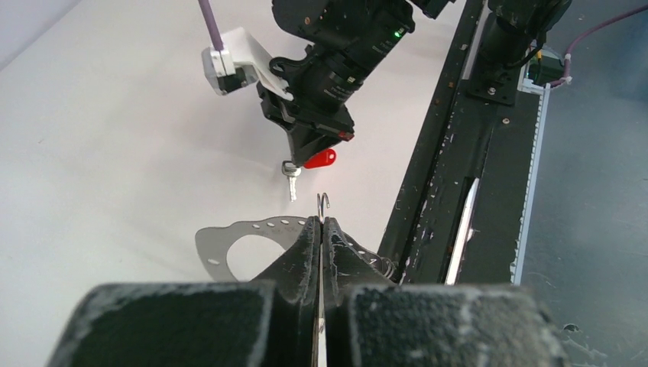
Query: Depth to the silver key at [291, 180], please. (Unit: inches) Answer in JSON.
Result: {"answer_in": 17.5}
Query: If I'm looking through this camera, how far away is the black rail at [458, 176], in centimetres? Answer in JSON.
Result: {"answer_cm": 44.1}
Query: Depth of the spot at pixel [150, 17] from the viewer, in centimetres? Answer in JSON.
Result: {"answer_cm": 61.4}
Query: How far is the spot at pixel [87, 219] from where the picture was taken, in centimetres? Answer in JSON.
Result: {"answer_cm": 43.4}
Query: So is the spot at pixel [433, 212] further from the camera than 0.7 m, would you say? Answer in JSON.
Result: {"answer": false}
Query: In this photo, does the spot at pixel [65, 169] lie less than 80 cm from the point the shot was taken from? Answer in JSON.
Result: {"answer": true}
